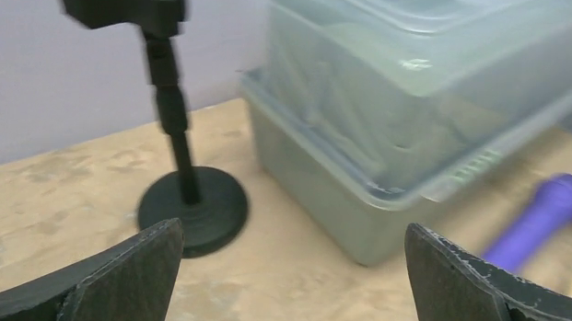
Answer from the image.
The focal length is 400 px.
If every pixel's y were replaced by height minus y, which side would the purple microphone @ column 555, row 208 land on, left or right?
Answer: right
After mirroring the image left-to-right, on which side of the gripper, right or left, would the purple microphone @ column 555, row 208 sit?
Answer: left
Looking at this photo directly, which side of the picture is the tripod mic holder @ column 197, row 194 on, left or right?
Answer: left
